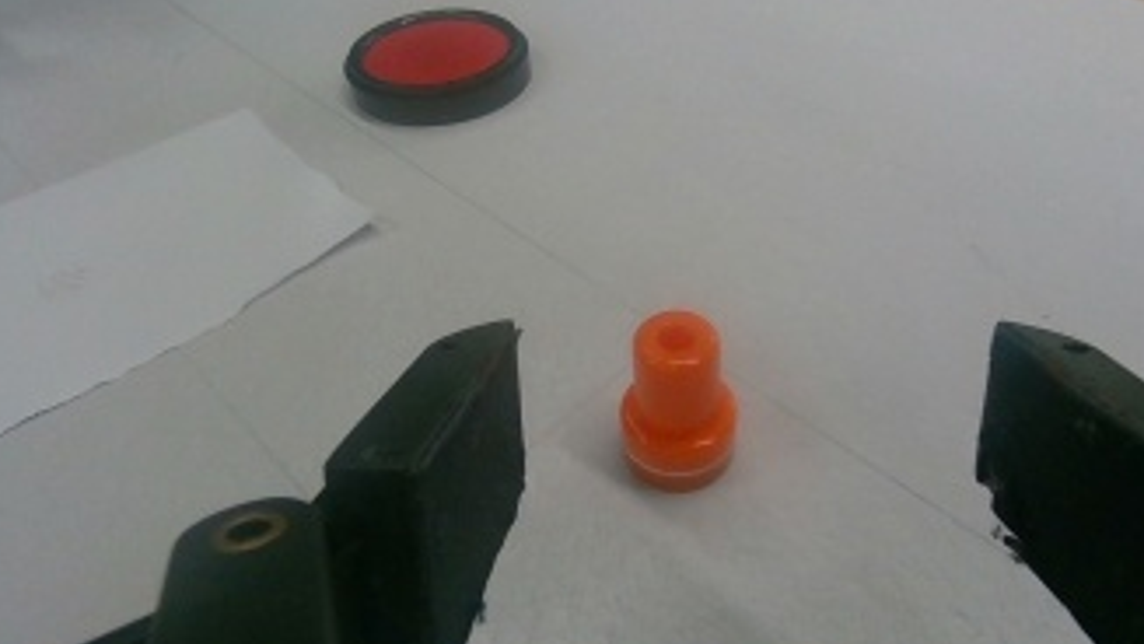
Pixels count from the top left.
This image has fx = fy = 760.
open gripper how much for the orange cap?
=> 2.5 cm
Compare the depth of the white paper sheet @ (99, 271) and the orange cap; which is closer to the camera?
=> The orange cap
